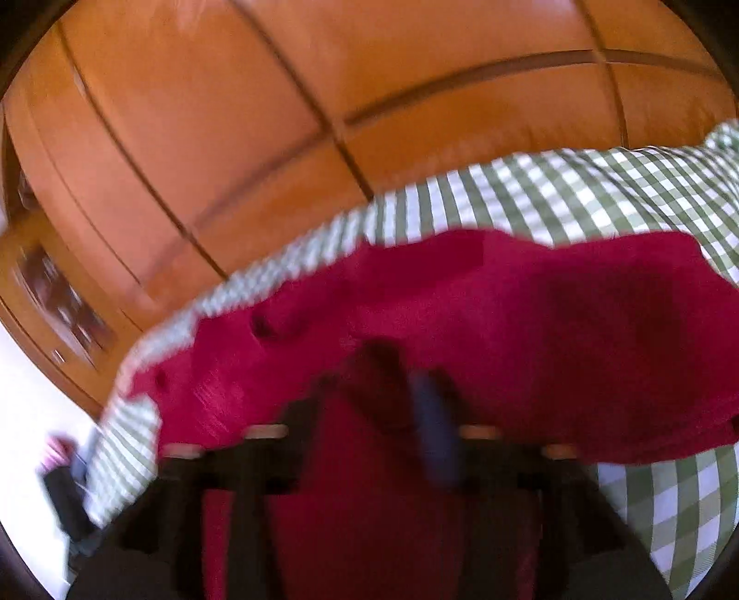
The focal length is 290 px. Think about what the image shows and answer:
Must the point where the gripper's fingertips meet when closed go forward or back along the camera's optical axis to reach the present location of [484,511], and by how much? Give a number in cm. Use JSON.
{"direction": "back", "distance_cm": 8.5}

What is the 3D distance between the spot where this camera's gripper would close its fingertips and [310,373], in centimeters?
11.3

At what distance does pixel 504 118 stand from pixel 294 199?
1.040 feet

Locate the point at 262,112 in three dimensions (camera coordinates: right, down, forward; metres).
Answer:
(-0.140, -0.275, 0.305)

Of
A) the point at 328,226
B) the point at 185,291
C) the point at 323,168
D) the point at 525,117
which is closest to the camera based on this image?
the point at 525,117

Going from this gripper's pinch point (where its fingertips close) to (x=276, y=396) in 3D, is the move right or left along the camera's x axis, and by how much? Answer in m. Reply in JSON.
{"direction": "left", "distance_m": 0.077}

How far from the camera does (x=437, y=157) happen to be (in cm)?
31.6

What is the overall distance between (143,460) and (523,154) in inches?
25.40

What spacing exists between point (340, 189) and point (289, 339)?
231 millimetres

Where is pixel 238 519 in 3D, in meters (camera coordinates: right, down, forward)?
(-0.026, 0.043, 0.044)

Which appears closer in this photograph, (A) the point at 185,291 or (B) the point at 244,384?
(B) the point at 244,384

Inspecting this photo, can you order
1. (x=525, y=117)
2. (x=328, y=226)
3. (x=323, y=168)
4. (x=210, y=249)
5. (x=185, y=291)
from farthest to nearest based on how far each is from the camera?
(x=185, y=291)
(x=210, y=249)
(x=328, y=226)
(x=323, y=168)
(x=525, y=117)

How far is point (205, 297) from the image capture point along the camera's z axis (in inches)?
23.86

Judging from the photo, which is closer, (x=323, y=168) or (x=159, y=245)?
(x=323, y=168)

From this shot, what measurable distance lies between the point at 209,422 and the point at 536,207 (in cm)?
39.4

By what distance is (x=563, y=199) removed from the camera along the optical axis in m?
0.208

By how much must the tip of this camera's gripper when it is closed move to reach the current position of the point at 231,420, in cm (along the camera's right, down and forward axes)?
(-13.0, 6.8, 11.2)

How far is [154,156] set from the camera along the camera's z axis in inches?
14.17

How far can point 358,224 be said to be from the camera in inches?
15.05

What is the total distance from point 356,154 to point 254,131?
0.154 meters

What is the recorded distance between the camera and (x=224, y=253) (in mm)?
508

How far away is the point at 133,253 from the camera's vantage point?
55.6 centimetres

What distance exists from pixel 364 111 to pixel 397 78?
0.062 meters

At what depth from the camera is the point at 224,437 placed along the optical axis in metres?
0.230

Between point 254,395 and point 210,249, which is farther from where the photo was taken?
point 210,249

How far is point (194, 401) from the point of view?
288 millimetres

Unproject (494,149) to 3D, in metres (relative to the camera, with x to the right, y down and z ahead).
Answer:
(0.162, -0.202, 0.286)
